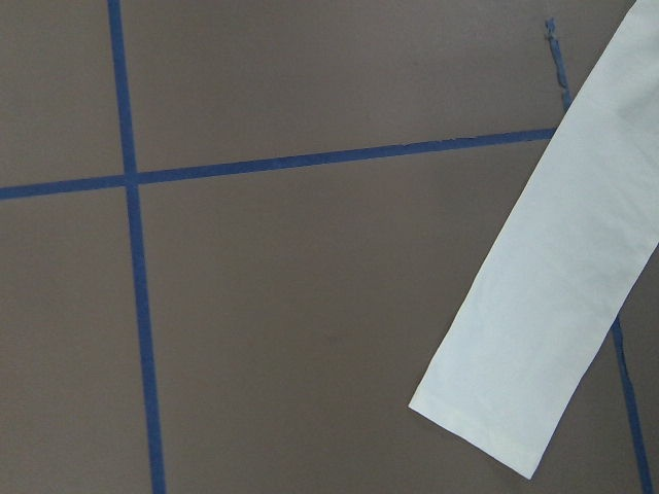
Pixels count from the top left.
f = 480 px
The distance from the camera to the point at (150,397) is 37 cm.
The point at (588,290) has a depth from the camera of 43 cm.
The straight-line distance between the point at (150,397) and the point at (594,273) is 39 cm.
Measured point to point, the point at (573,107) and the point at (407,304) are 25 cm apart.
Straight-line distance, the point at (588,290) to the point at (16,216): 48 cm.
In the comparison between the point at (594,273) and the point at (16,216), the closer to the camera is the point at (16,216).
